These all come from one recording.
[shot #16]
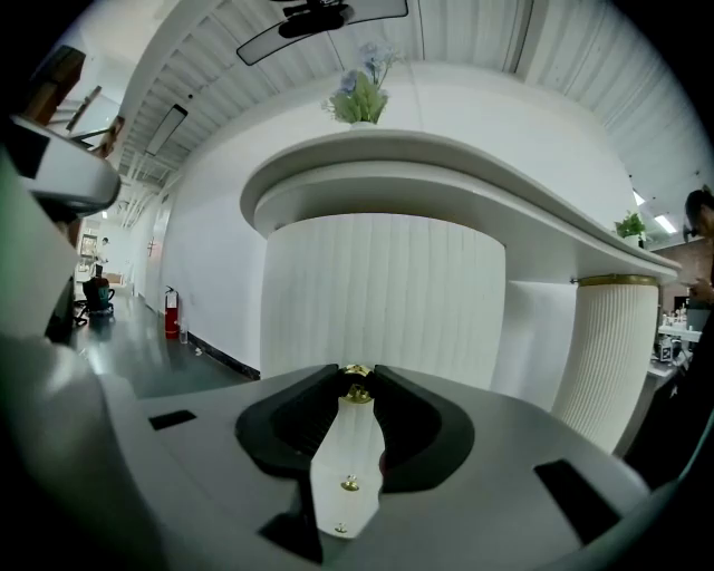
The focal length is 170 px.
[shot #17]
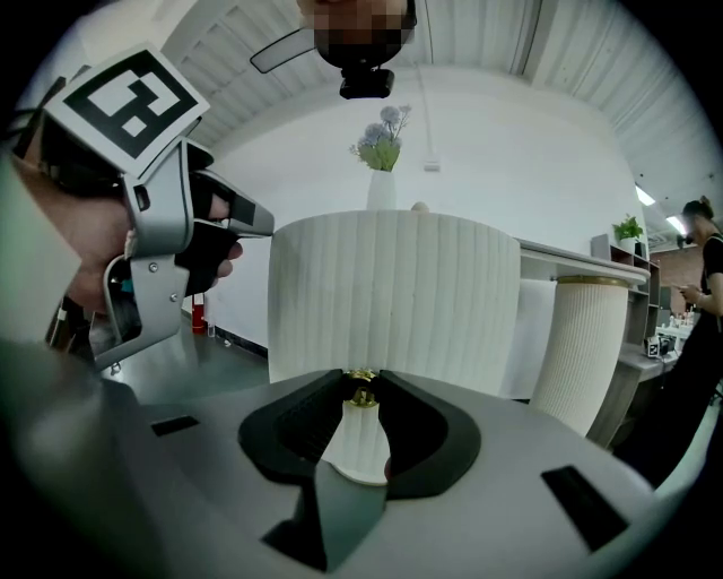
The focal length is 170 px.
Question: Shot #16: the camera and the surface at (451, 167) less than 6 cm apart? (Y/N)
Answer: N

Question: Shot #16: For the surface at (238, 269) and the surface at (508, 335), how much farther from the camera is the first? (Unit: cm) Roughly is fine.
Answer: Approx. 41 cm

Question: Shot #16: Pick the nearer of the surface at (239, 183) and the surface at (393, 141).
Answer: The surface at (393, 141)

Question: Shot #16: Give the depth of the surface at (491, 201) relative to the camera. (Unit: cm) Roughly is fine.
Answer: Approx. 11 cm

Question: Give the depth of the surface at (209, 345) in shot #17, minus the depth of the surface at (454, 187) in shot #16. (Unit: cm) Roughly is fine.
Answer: 108 cm

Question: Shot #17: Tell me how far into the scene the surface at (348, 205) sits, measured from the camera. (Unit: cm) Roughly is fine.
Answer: Approx. 93 cm

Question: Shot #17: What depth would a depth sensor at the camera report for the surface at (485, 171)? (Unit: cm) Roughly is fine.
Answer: Approx. 69 cm

